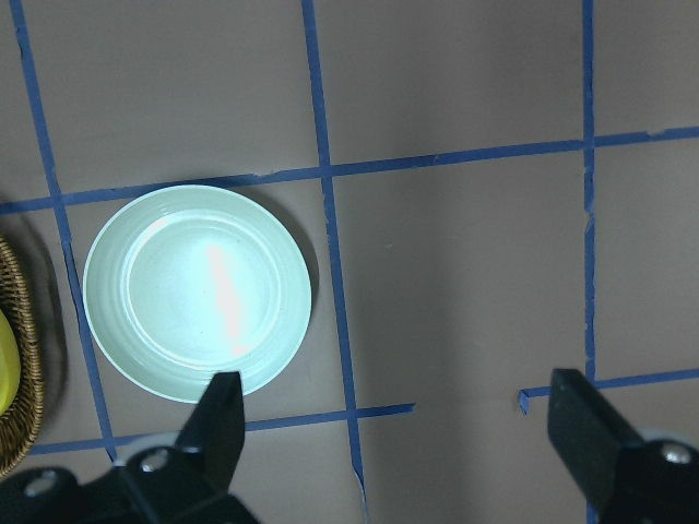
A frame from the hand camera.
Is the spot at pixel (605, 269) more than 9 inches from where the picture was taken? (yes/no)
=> yes
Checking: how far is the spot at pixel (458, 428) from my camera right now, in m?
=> 0.512 metres
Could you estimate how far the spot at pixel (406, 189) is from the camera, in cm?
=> 46.2 centimetres
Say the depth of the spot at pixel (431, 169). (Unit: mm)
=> 459 millimetres
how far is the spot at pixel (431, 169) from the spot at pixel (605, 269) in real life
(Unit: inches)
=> 7.6 inches
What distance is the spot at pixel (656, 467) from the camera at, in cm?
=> 9.7 centimetres
